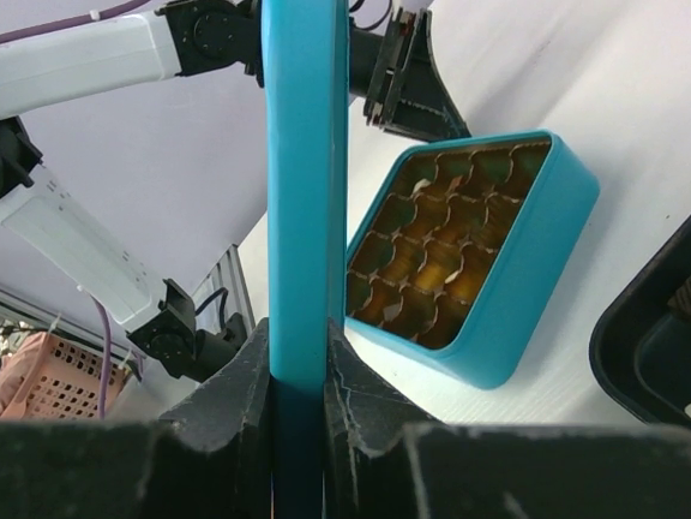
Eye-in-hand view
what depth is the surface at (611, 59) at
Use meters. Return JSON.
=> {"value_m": 0.455}
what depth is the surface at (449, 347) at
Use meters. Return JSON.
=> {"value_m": 0.337}
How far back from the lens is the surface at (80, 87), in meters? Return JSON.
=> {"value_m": 0.434}
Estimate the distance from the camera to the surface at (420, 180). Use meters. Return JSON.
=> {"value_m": 0.494}
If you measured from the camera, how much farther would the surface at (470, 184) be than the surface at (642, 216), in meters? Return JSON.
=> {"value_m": 0.082}
